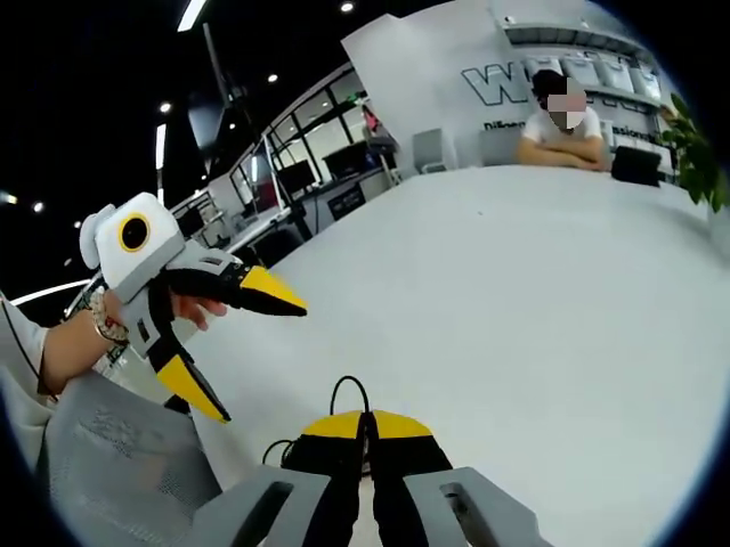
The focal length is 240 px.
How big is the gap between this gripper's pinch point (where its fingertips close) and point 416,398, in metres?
0.072

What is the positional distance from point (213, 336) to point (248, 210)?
16.515 ft

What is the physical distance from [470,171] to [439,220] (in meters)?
0.575

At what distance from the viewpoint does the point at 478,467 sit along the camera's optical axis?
0.115 metres

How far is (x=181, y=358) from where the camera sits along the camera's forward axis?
0.107 metres

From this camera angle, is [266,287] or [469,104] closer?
[266,287]

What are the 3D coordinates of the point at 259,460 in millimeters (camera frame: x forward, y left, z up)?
(167, 100, -157)

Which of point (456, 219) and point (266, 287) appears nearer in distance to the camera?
point (266, 287)

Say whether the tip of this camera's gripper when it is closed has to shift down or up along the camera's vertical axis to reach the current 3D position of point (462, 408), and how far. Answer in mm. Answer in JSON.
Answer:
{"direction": "down", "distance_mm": 28}

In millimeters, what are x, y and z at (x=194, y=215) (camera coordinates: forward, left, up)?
(2712, 2499, 1088)

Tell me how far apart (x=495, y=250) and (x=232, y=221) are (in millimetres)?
5183

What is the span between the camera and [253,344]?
0.335 m

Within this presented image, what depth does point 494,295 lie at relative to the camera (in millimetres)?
246

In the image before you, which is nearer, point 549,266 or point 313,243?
point 549,266

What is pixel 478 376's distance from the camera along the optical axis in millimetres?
176

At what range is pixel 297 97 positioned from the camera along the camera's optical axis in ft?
8.797

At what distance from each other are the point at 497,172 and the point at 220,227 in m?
4.430

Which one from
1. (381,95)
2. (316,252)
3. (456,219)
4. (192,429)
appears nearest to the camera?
(192,429)

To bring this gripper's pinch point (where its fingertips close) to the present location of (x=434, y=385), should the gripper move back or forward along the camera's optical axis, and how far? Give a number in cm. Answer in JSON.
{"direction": "forward", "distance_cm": 6.1}

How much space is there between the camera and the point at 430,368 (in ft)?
0.662

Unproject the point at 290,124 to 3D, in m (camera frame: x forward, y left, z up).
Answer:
(3.223, 1.307, 2.814)

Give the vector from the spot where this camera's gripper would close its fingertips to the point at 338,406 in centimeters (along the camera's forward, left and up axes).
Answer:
(7.5, 3.1, -4.3)

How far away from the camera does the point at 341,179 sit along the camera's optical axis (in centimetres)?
216.4

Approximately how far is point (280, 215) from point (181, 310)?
0.494 m

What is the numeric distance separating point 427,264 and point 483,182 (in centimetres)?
50.4

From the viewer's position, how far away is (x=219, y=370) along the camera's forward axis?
308mm

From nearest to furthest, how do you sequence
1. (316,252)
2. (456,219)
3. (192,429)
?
(192,429) → (456,219) → (316,252)
